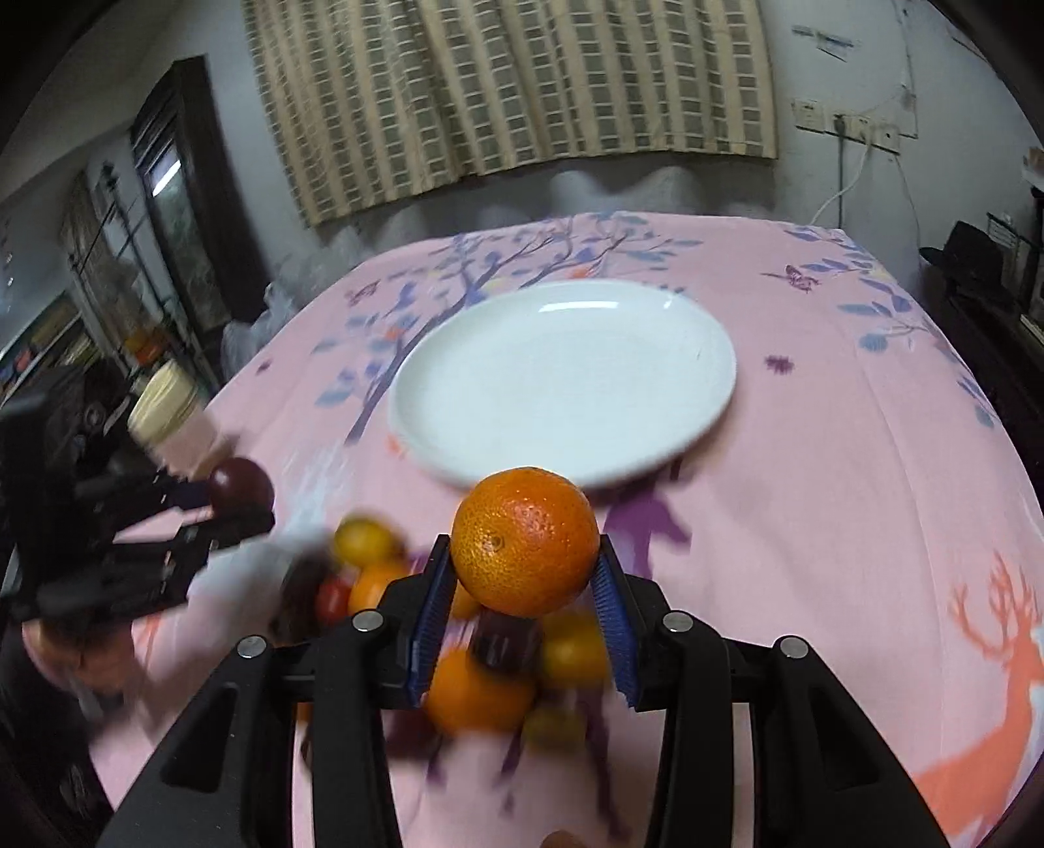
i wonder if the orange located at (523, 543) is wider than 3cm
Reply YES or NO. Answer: YES
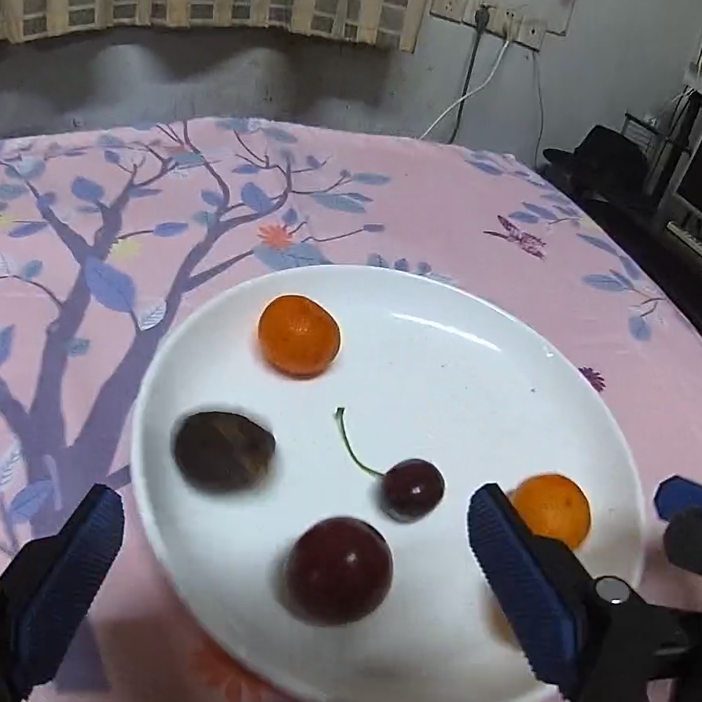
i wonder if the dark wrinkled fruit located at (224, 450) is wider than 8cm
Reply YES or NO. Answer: NO
